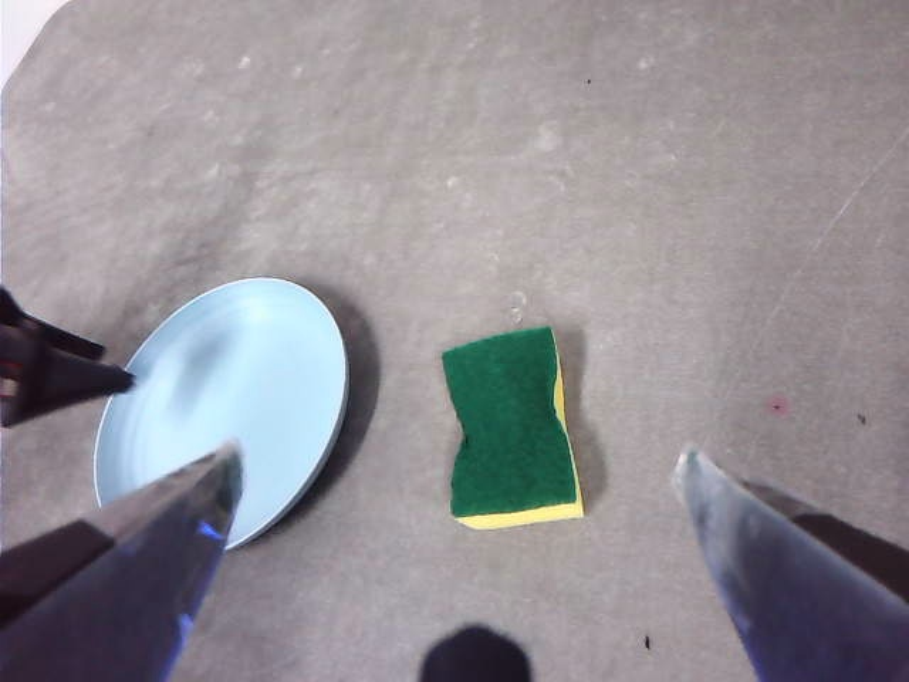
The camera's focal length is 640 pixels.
Which way is the sponge at 516,472 from the gripper, left or right?
A. left B. right
=> B
Which way is the plate at 245,365 from the gripper, left or right?
A. right B. left
=> B
How far must the end effector move forward until its tips are level with the plate at 245,365?
A. 30.0 cm B. 8.9 cm C. 16.3 cm
=> A
tcp to the sponge at 516,472 along the approach axis, how far
A. 16.5 cm B. 30.7 cm
=> A
In the tool frame, where vertically is the sponge at 516,472 compared with the gripper's line of pointing?
A. 11.0 cm down B. 11.0 cm up
=> A
